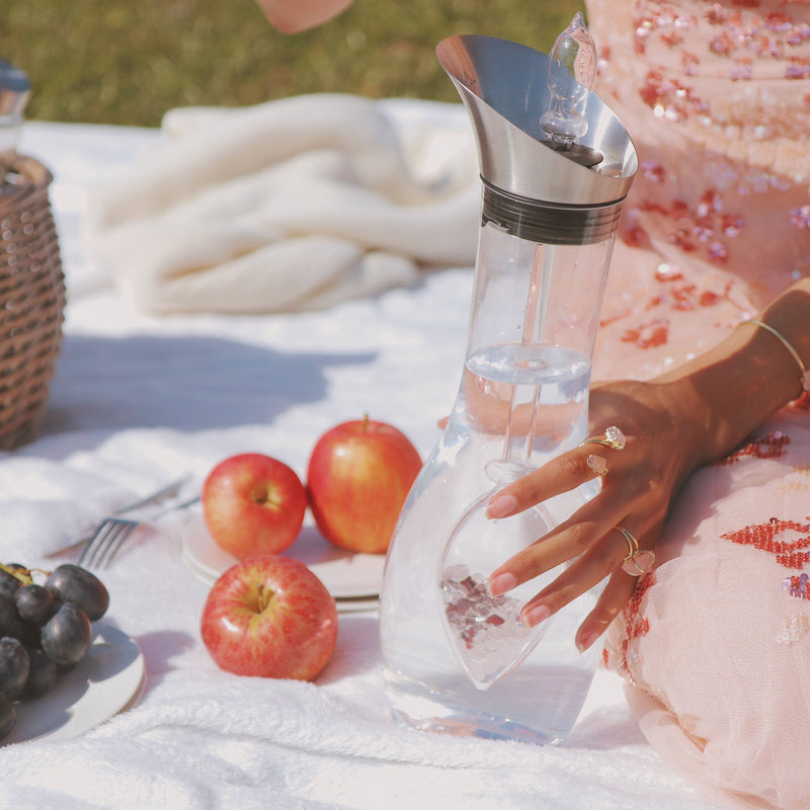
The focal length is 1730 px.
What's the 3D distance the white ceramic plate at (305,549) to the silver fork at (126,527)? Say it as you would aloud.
eleven centimetres
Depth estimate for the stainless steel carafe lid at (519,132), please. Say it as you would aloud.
seventy-five centimetres
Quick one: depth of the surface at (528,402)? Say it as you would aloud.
eighty-one centimetres
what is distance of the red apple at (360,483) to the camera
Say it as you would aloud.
one hundred centimetres
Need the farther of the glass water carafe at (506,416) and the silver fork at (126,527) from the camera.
the silver fork
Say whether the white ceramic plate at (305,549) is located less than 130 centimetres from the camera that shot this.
yep
